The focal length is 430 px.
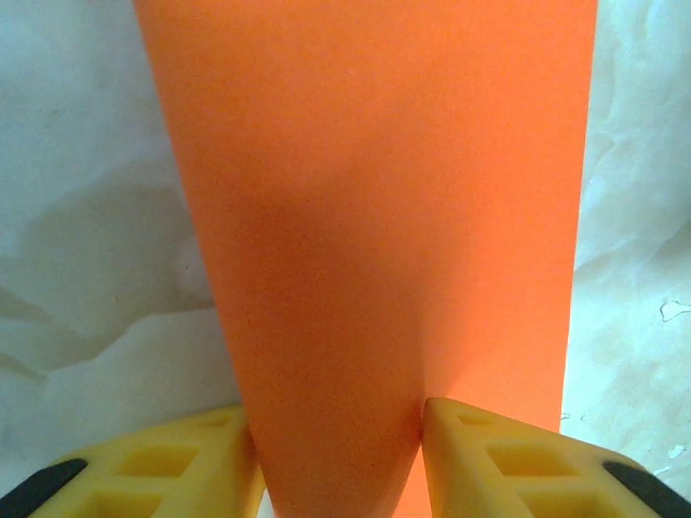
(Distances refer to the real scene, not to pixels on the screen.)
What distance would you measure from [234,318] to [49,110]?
4.2cm

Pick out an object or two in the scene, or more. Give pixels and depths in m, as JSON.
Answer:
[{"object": "paper", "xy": [356, 216], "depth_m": 0.078}]

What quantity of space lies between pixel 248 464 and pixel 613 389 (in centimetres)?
11.8

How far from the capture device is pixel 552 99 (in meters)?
0.090

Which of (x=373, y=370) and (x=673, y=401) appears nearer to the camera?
(x=373, y=370)

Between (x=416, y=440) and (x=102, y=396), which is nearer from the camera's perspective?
(x=102, y=396)

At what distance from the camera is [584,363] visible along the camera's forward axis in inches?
4.93

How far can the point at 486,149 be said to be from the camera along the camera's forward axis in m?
0.086

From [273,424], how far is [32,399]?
0.137 ft

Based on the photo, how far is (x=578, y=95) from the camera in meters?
0.093

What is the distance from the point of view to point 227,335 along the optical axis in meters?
0.076

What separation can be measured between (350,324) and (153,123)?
0.160 feet

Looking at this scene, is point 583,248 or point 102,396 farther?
point 583,248

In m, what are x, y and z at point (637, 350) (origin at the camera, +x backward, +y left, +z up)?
(-0.133, -0.095, -0.028)

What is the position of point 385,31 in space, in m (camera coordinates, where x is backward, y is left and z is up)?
(-0.071, -0.008, 0.039)

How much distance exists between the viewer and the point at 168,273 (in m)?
0.073

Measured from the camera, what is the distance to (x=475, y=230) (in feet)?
0.299

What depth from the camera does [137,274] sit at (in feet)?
0.234
